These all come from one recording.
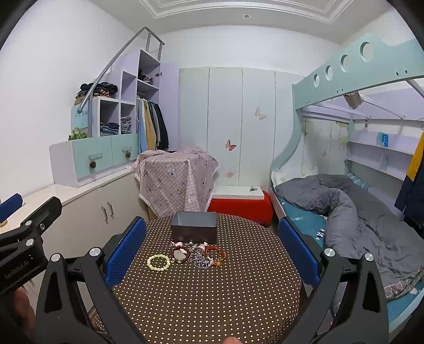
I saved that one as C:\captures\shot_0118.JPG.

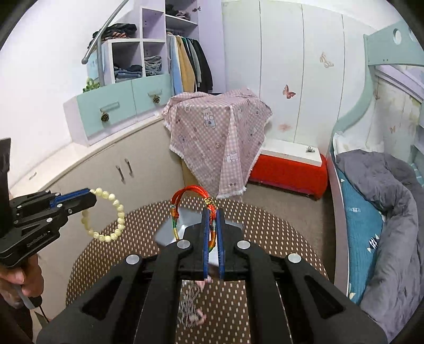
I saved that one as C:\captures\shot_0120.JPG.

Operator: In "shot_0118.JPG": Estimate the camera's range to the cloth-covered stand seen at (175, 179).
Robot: 1268 millimetres
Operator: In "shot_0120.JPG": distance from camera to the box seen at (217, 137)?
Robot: 987 millimetres
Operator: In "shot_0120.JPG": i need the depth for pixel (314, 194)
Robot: 1275 millimetres
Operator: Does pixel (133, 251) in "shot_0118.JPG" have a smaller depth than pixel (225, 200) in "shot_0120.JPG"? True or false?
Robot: true
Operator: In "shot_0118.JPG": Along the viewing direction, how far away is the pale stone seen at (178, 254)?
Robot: 418 millimetres
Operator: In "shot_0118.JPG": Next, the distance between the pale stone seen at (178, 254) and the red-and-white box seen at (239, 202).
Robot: 1297 millimetres
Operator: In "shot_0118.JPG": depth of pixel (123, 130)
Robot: 1249 millimetres
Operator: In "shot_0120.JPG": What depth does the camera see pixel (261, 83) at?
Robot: 1314 millimetres
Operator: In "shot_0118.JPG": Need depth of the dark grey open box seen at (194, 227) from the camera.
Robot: 467 millimetres
